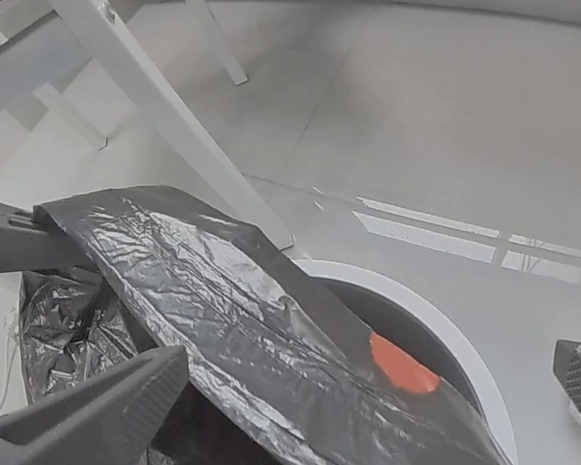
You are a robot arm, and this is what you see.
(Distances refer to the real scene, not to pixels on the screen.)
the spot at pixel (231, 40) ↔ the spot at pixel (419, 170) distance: 557 mm
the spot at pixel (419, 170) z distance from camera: 515 mm
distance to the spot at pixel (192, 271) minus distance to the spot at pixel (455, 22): -464 mm
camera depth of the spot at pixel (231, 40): 813 mm
